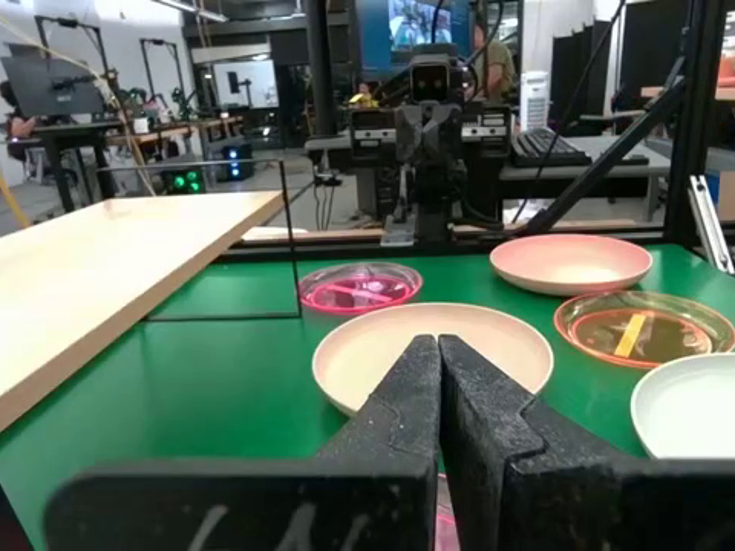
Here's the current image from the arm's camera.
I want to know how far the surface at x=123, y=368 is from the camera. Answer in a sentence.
Seen from the camera, the surface at x=123, y=368 lies at a depth of 20 in.
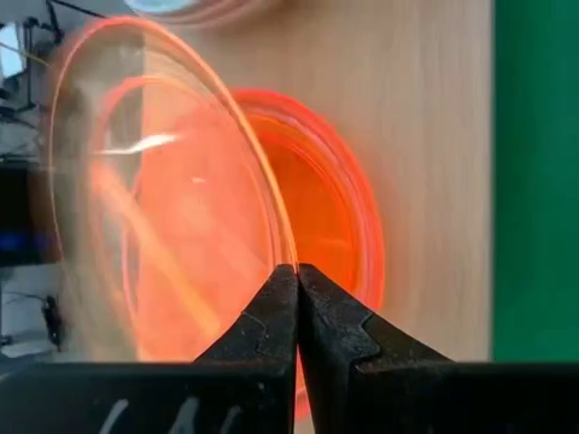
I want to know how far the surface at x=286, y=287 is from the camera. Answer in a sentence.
Seen from the camera, the surface at x=286, y=287 lies at a depth of 4 in.
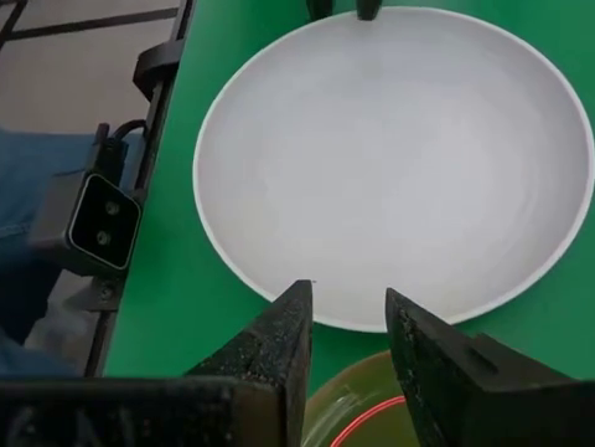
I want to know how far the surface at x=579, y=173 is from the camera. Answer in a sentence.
Seen from the camera, the surface at x=579, y=173 lies at a depth of 7 in.
